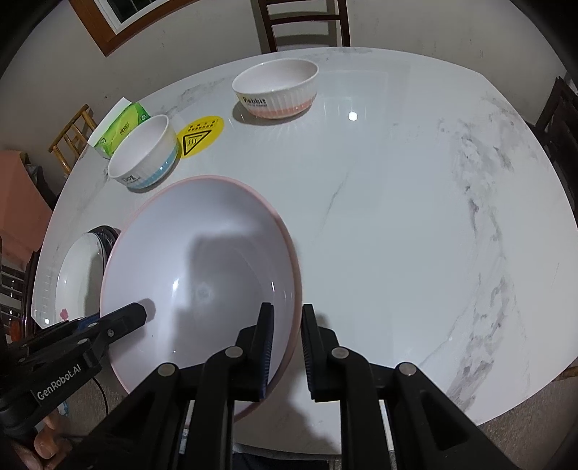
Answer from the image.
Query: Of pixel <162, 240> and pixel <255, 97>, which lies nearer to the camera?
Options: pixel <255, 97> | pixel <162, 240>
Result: pixel <162, 240>
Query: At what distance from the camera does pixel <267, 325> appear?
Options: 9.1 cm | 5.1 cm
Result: 9.1 cm
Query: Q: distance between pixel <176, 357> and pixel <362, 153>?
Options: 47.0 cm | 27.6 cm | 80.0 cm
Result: 27.6 cm
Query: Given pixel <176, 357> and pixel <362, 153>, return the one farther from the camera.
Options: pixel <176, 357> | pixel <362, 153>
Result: pixel <362, 153>
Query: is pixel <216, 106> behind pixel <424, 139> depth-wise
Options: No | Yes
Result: Yes
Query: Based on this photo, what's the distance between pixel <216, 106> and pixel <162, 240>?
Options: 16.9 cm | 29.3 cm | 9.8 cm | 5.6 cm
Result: 29.3 cm
